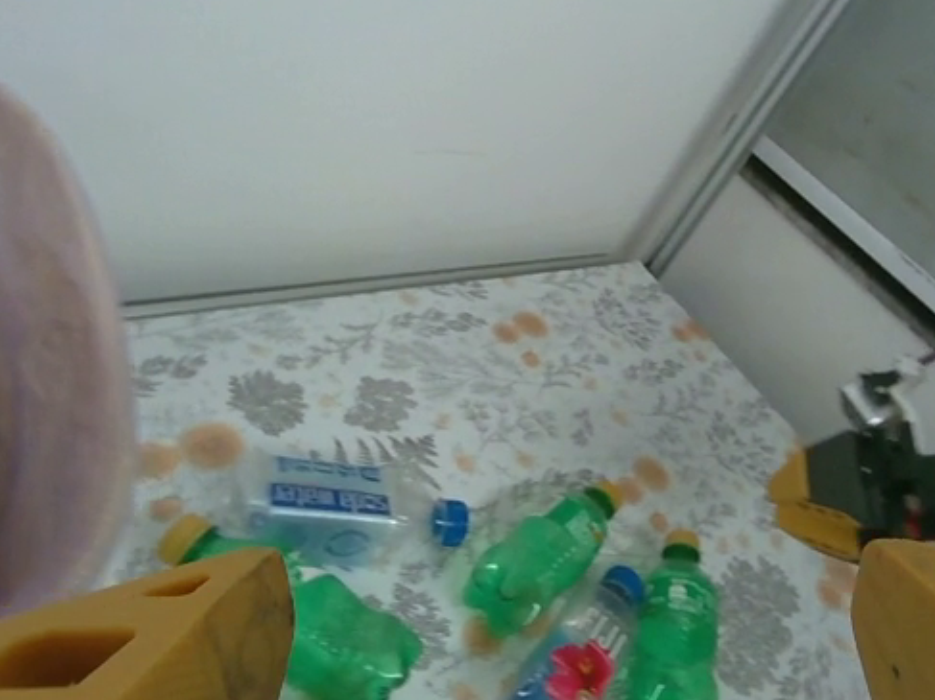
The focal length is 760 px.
(1) In a vertically flipped version of this photo, is the yellow cap at (187, 532) on the left or right?
Solution: Left
(2) If the yellow cap at (187, 532) were slid sideways to the farther side edge of the photo, which edge would it reach, right or left?
Solution: Right
(3) Measuring distance in pixels from the image's bottom edge, which of the yellow cap at (187, 532) or the blue-capped bottle at (571, 670) is closer?
Solution: The blue-capped bottle
